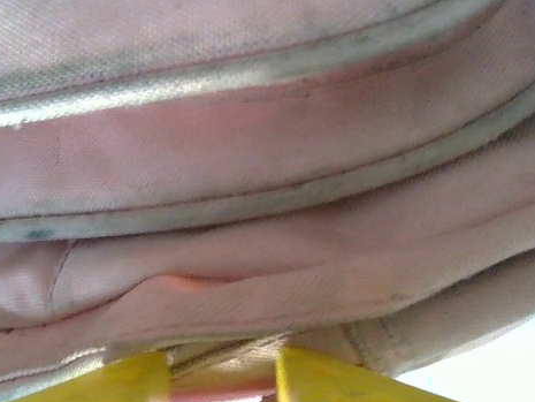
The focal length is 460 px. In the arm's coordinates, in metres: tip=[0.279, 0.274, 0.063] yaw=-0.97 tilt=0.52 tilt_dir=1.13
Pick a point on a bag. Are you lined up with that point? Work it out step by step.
Bag: at (215, 146)
Where the gripper would land: (221, 374)
Offset right in the picture ≈ 0.002 m
Offset up in the picture ≈ 0.046 m
Picture right, in the arm's axes = (cos(yaw), sin(yaw)) = (cos(-0.97), sin(-0.97)) = (0.565, -0.825)
Picture up, in the arm's axes = (-sin(yaw), cos(yaw)) = (0.825, 0.565)
Move = offset right · picture right + offset up · picture up = 0.002 · (0.565, -0.825) + 0.046 · (0.825, 0.565) = (0.039, 0.024) m
New position = tip + move = (0.279, 0.274) + (0.039, 0.024) = (0.318, 0.298) m
Distance to move = √(0.039² + 0.024²) = 0.046 m
Lined up (within 0.02 m)? 0.046 ≥ 0.02, so no
